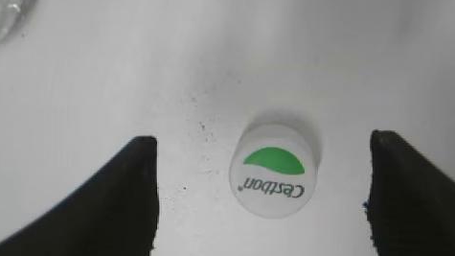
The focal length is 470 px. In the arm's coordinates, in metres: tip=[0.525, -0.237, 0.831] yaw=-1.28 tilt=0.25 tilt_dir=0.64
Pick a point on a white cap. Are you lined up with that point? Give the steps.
White cap: at (273, 169)
Spot straight below the gripper: (274, 113)
Error right in the image ≈ 0.000 m
Error up in the image ≈ -0.016 m
Image right, in the arm's axes = (cos(yaw), sin(yaw)) = (cos(-1.28), sin(-1.28)) = (0.287, -0.958)
Image up, in the arm's axes = (-sin(yaw), cos(yaw)) = (0.958, 0.287)
Move = error right * image right + error up * image up = 0.000 * (0.287, -0.958) + (-0.016) * (0.958, 0.287) = (-0.015, -0.005) m
Target = tip + move = (0.525, -0.237) + (-0.015, -0.005) = (0.510, -0.242) m
Length of the move = sqrt((-0.015)^2 + (-0.005)^2) = 0.016 m
Lined up (within 0.02 m)? 0.016 < 0.02, so yes
